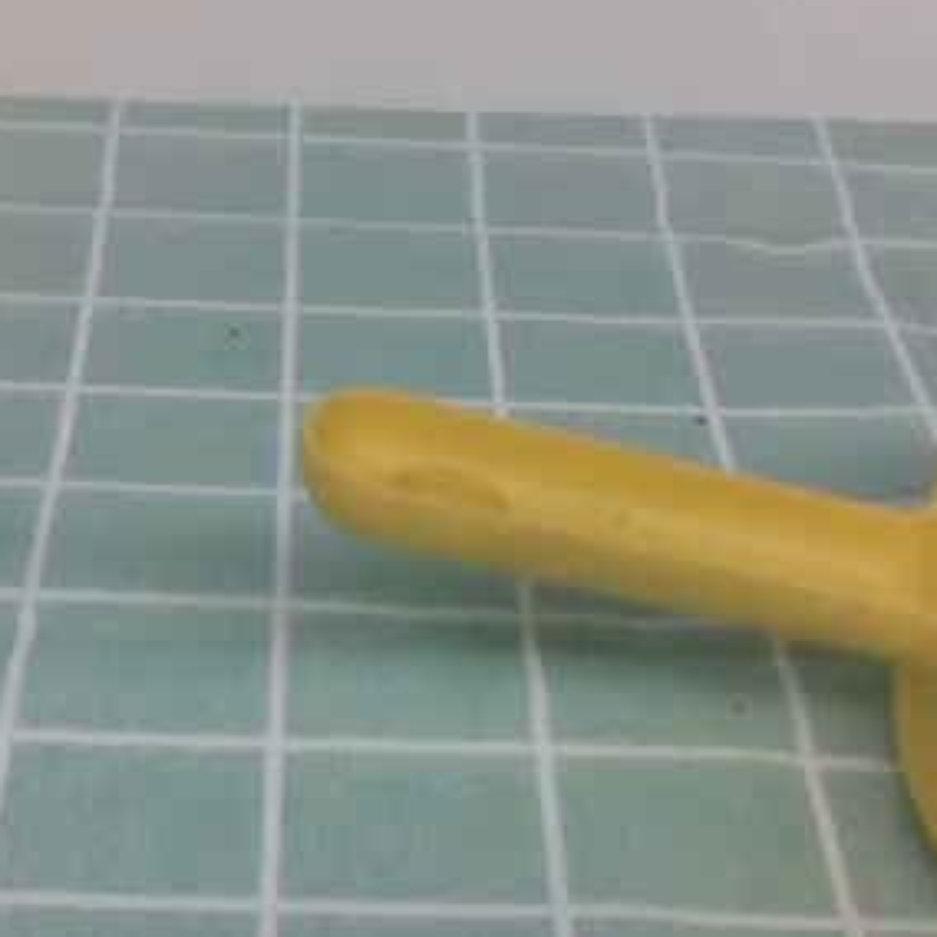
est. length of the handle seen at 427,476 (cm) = 10.6
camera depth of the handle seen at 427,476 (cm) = 33.5
